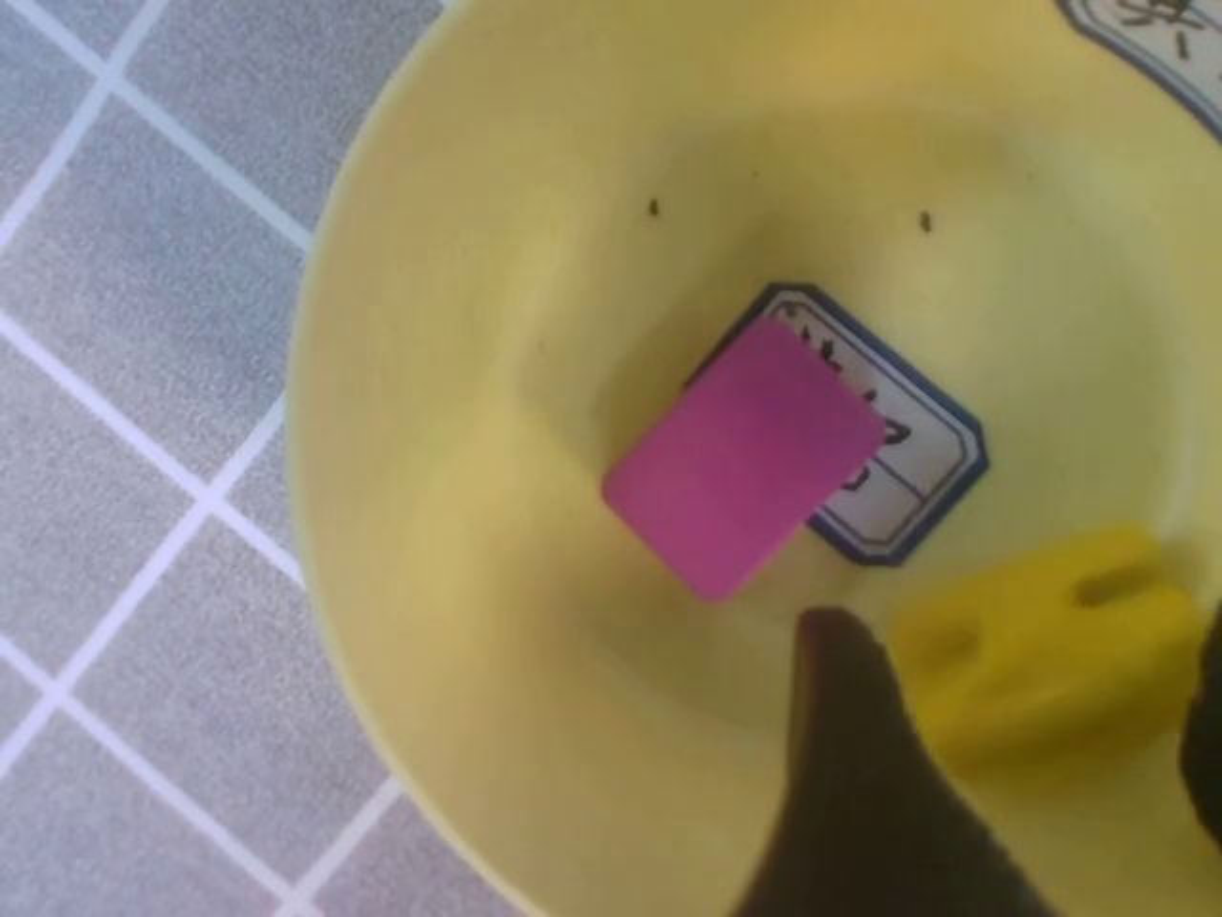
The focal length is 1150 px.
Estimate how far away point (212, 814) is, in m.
0.17
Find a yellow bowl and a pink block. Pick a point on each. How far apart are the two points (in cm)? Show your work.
Yellow bowl: pixel (579, 182), depth ~ 15.2 cm
Pink block: pixel (766, 434), depth ~ 14.7 cm
Offset in the image plane ~ 4.1 cm
Depth offset = 15.2 - 14.7 = 0.5 cm
Total distance = sqrt(offset in the image plane**2 + depth offset**2) = sqrt(4.1**2 + 0.5**2) = 4.1 cm
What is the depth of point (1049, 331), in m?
0.15
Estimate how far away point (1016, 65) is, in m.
0.14
